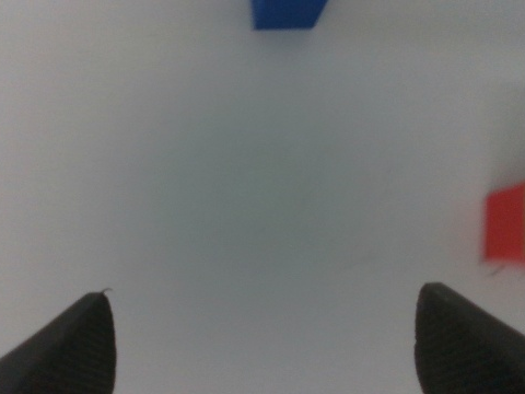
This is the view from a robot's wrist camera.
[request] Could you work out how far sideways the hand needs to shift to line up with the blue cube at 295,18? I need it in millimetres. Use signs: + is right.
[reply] 32
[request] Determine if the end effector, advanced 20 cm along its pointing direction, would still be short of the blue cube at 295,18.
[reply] Yes
